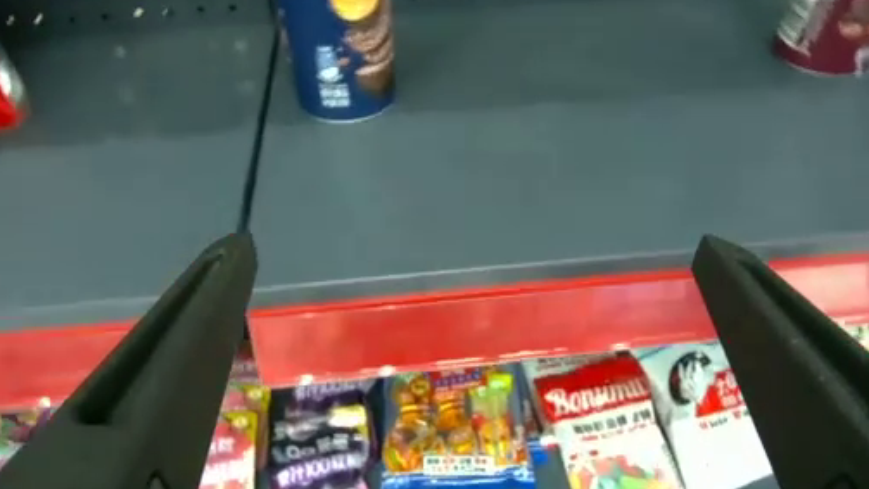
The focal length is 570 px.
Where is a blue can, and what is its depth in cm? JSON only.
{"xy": [329, 35], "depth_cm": 31.1}
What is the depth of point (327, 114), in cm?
34.7
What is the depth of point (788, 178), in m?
0.306
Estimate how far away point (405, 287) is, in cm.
26.3
